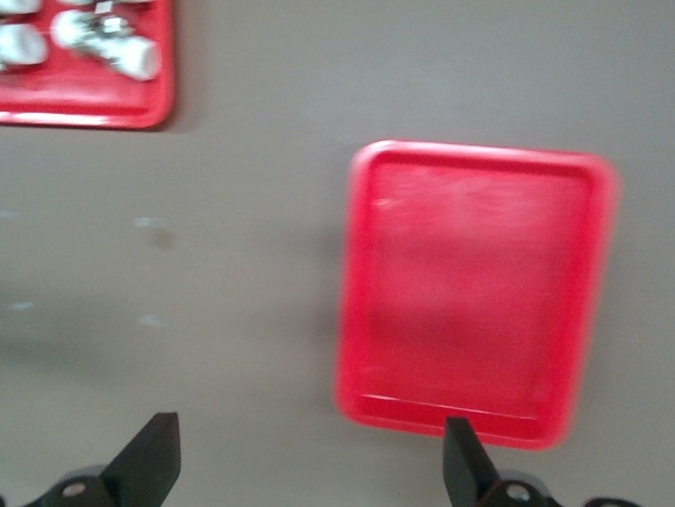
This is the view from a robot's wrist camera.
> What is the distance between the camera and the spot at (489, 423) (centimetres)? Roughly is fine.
Roughly 53 cm
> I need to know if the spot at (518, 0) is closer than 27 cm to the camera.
No
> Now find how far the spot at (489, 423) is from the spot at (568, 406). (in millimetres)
Roughly 91 mm
